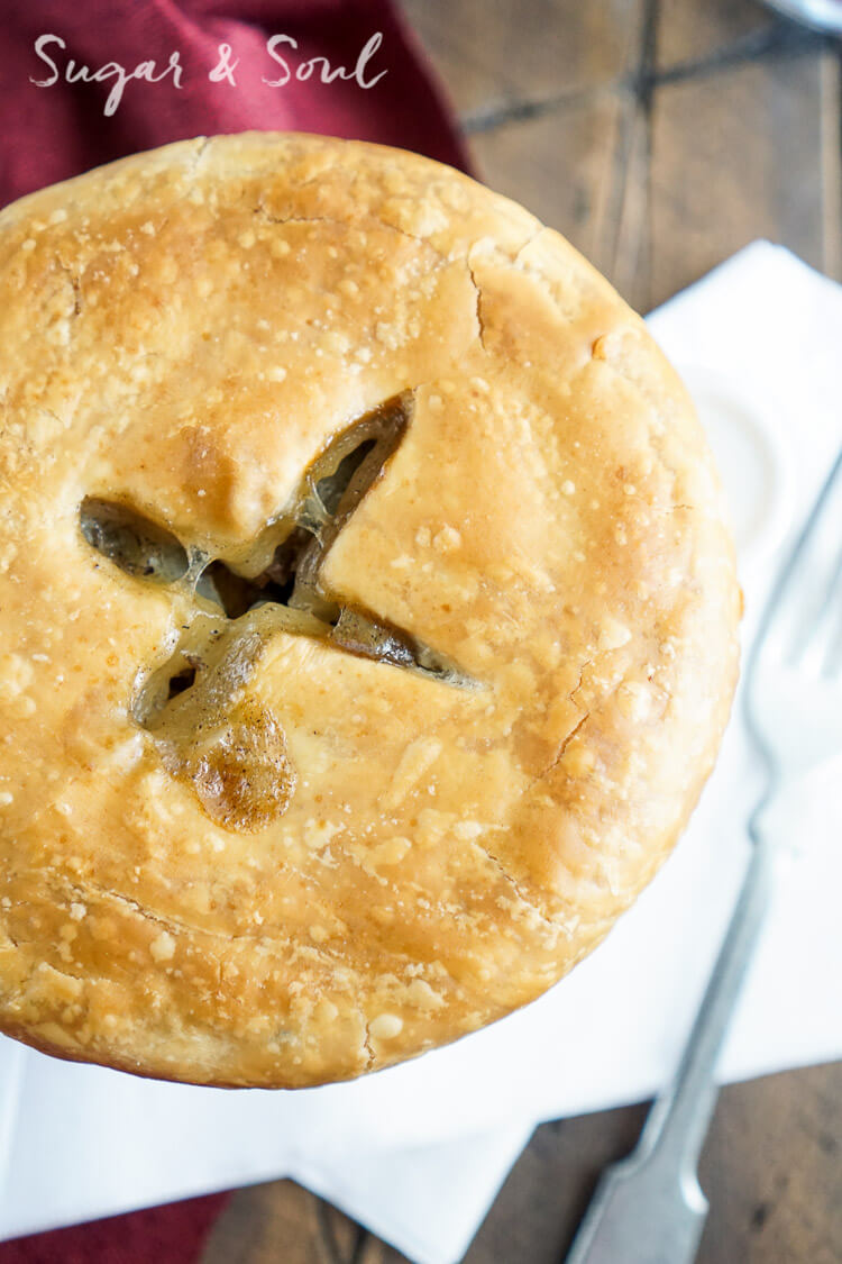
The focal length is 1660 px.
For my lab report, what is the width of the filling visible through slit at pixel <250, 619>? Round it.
5 cm
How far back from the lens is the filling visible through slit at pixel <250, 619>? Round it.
21 cm
